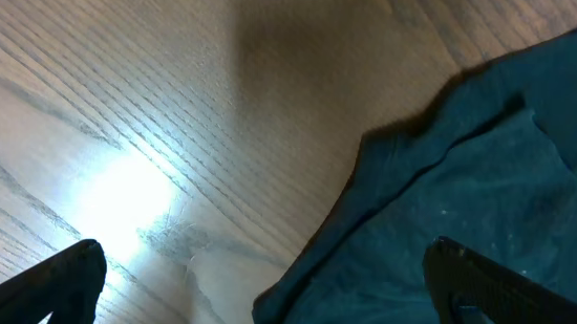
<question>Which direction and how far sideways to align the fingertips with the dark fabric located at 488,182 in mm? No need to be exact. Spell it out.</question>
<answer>one hundred sixty-seven millimetres right</answer>
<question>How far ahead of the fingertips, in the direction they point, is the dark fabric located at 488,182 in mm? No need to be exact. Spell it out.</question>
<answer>one hundred forty-two millimetres</answer>
